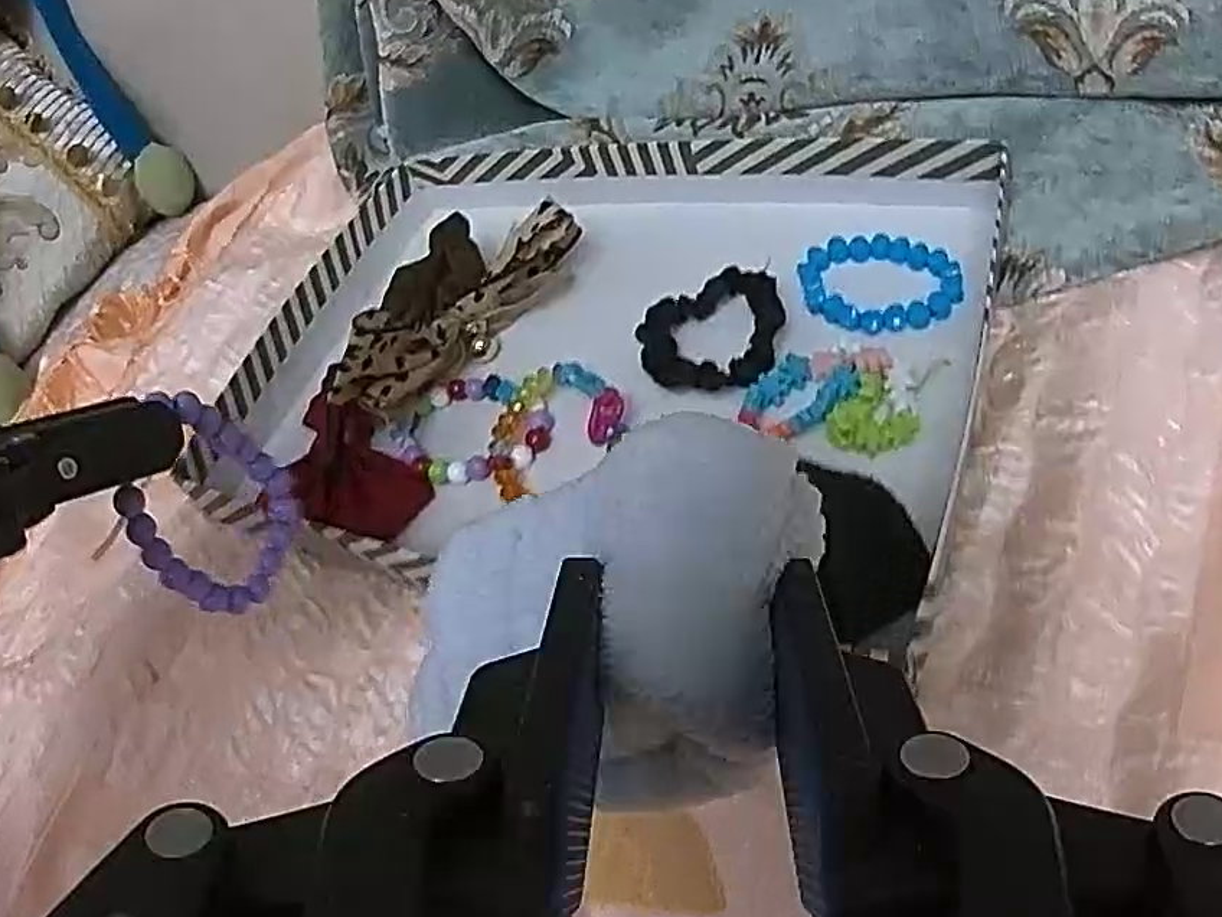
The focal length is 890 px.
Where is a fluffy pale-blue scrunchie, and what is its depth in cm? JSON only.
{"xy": [696, 514], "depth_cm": 11.8}
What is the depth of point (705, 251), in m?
0.400
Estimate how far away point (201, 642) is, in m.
0.329
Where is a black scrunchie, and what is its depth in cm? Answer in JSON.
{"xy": [672, 312], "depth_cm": 36.8}
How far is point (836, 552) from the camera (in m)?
0.236
